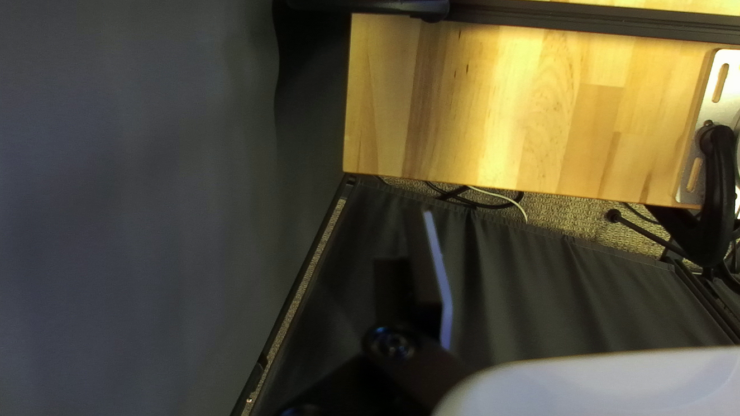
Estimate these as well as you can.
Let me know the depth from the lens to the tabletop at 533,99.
499 millimeters.

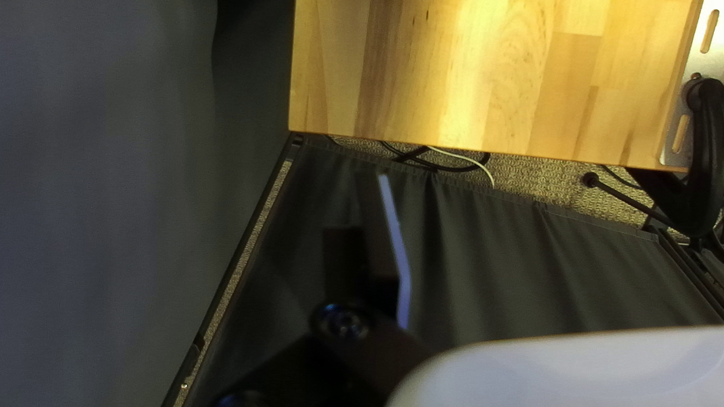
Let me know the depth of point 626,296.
1033 millimeters.

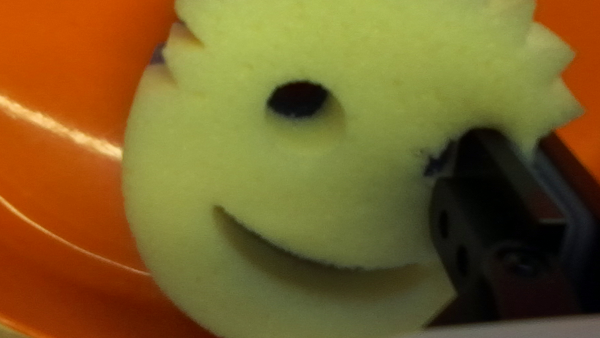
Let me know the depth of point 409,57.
142 millimeters.

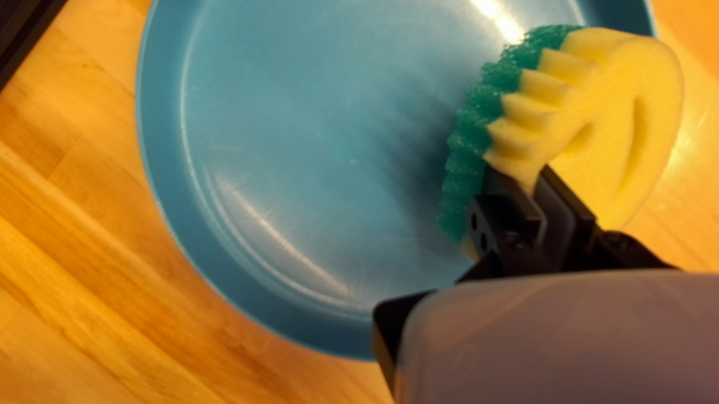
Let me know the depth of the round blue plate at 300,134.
216 millimeters.

